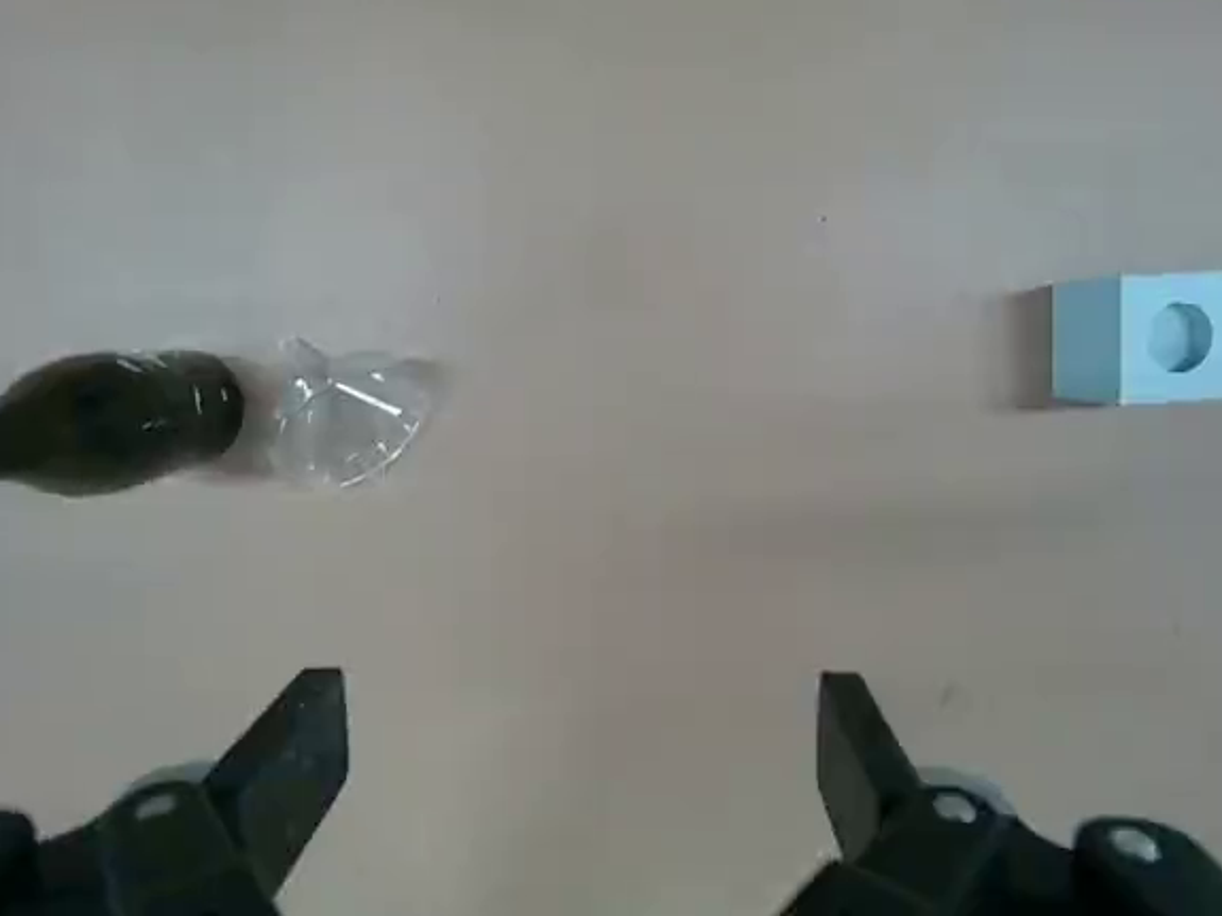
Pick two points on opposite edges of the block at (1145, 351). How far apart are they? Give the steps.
Actual size: about 8.9 cm
Endpoints: (1145, 275), (1145, 402)
Size in the image = 402 - 275 = 127 px
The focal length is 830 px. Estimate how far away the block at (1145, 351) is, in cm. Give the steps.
Distance = focal length * actual size / size in the image = 830 * 8.9 / 127 = 58.2 cm
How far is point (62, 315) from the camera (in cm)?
59.6
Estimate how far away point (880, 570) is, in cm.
65.7
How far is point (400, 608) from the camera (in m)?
0.63
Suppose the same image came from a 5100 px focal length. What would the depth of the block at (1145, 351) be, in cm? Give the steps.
Distance = focal length * actual size / size in the image = 5100 * 8.9 / 127 = 357.4 cm
